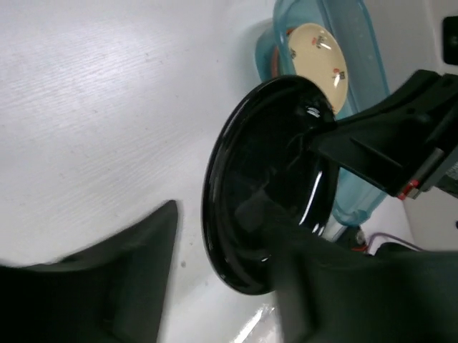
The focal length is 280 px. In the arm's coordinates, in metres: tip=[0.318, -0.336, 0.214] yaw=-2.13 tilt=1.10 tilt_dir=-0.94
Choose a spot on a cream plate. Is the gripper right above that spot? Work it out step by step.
Cream plate: pixel (318, 60)
Going straight down, the gripper lands at: (209, 205)
Error right in the picture ≈ 0.296 m
Error up in the picture ≈ 0.230 m
Picture right, in the arm's axes = (cos(yaw), sin(yaw)) = (cos(-2.13), sin(-2.13)) = (-0.531, -0.848)
Picture up, in the arm's axes = (-sin(yaw), cos(yaw)) = (0.848, -0.531)
Move = error right × picture right + error up × picture up = 0.296 × (-0.531, -0.848) + 0.230 × (0.848, -0.531) = (0.038, -0.373) m
Goal = tip + move = (0.318, -0.336) + (0.038, -0.373) = (0.356, -0.709) m
Length of the move = √(0.038² + (-0.373)²) = 0.375 m
Lined up (within 0.02 m)? 0.375 ≥ 0.02, so no
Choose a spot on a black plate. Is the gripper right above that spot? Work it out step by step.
Black plate: pixel (261, 157)
Going straight down, the gripper lands at: (209, 205)
Error right in the picture ≈ 0.053 m
Error up in the picture ≈ 0.033 m
Picture right, in the arm's axes = (cos(yaw), sin(yaw)) = (cos(-2.13), sin(-2.13)) = (-0.531, -0.848)
Picture up, in the arm's axes = (-sin(yaw), cos(yaw)) = (0.848, -0.531)
Move = error right × picture right + error up × picture up = 0.053 × (-0.531, -0.848) + 0.033 × (0.848, -0.531) = (0.000, -0.062) m
Goal = tip + move = (0.318, -0.336) + (0.000, -0.062) = (0.318, -0.398) m
Length of the move = √(0.000² + (-0.062)²) = 0.062 m
Lined up (within 0.02 m)? 0.062 ≥ 0.02, so no
